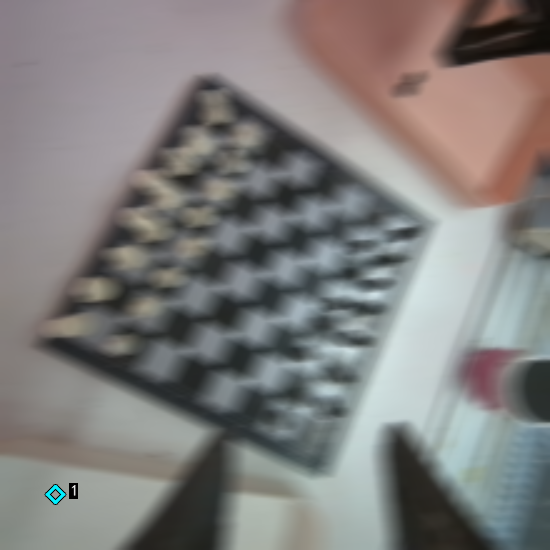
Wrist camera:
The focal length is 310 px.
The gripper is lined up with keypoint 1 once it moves 20cm left and 17cm down.
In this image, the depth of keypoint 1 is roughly 24cm.
